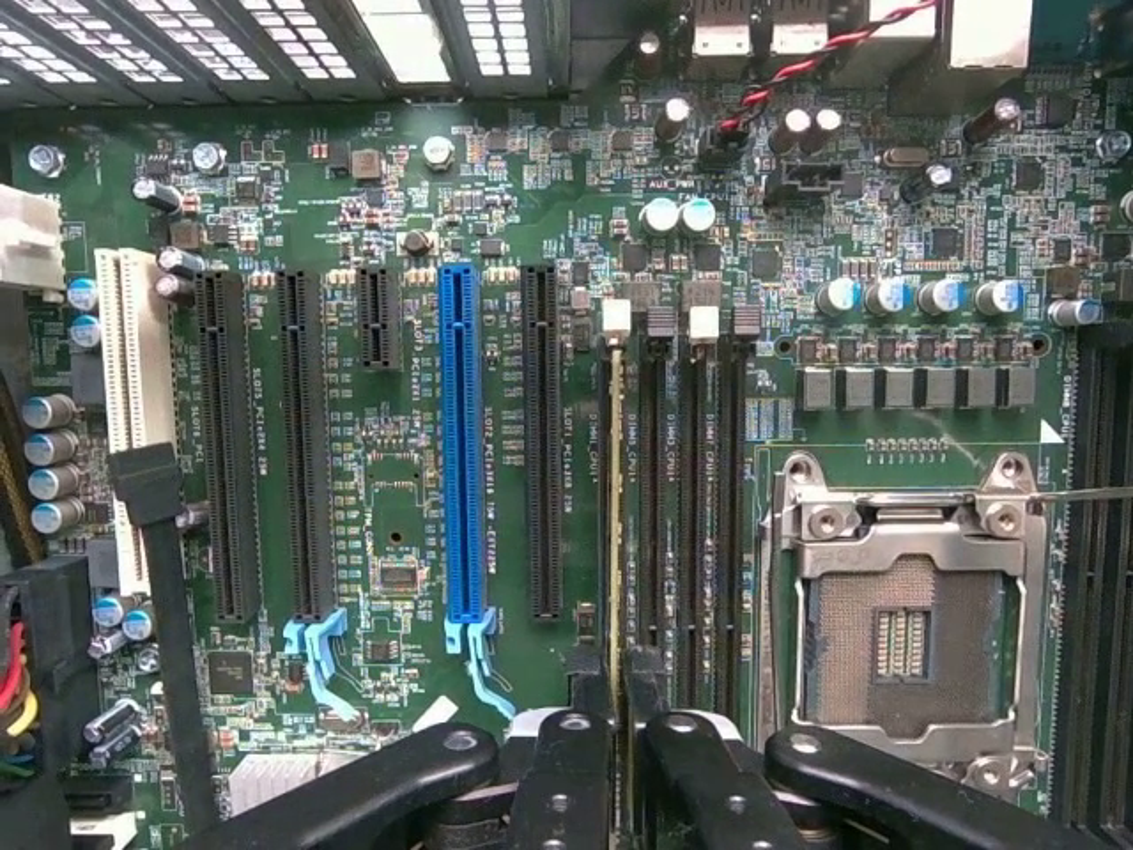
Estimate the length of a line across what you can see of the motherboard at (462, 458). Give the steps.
True size ≈ 27.0 cm
Endpoints: (42, 476), (1073, 433)
Size in the image = √((1073 − 42)² + (476 − 433)²) = 1032 px
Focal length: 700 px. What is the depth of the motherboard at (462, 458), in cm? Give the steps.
Depth = focal length × true size / size in the image = 700 × 27.0 / 1032 = 18.3 cm
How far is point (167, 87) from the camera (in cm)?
16.6
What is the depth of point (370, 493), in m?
0.186
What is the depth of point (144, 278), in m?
0.170
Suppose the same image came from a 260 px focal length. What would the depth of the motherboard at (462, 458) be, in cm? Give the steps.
Depth = focal length × true size / size in the image = 260 × 27.0 / 1032 = 6.8 cm
